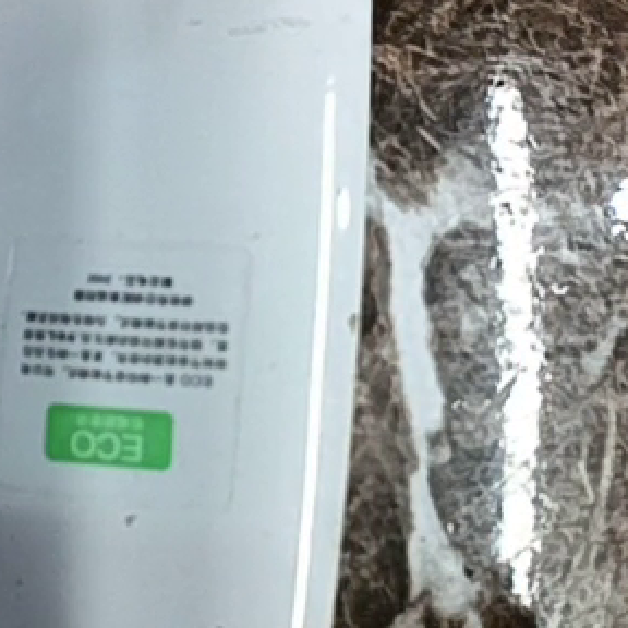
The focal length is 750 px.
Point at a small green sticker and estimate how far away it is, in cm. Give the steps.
Pixel: (83, 432)
Edge pixels: (45, 432), (171, 443)
Size in pixels = √((171 − 45)² + (443 − 432)²) = 126 px
Actual size ≈ 1.5 cm
Depth = focal length × actual size ÷ size in pixels = 750 × 1.5 ÷ 126 = 8.9 cm
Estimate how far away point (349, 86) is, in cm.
8.8
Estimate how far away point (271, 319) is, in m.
0.084
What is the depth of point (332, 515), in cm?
8.2
